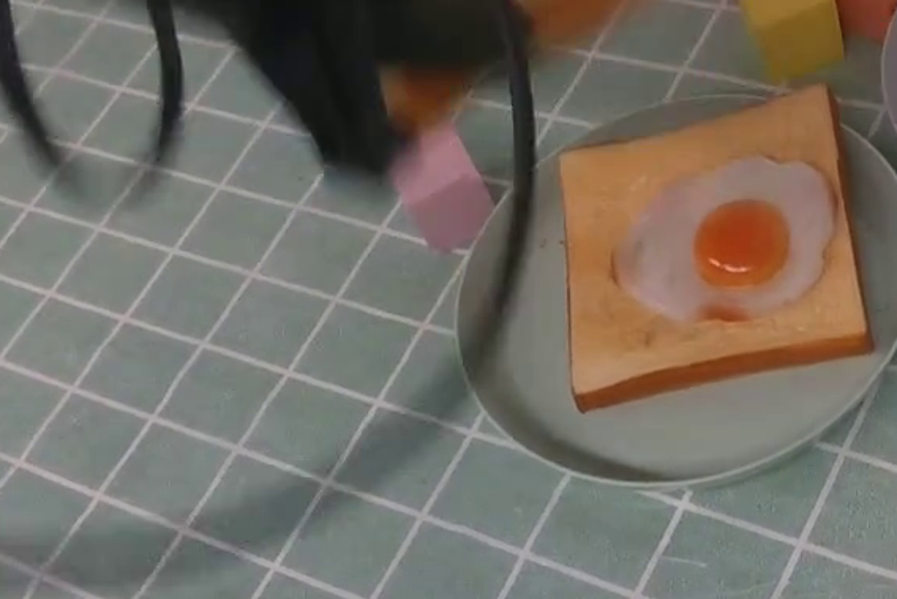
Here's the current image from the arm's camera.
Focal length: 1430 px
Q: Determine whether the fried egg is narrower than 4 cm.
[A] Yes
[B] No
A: [B] No
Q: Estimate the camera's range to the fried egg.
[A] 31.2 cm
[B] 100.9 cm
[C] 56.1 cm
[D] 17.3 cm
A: [C] 56.1 cm
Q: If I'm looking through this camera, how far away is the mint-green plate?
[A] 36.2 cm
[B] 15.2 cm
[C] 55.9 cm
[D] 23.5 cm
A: [C] 55.9 cm
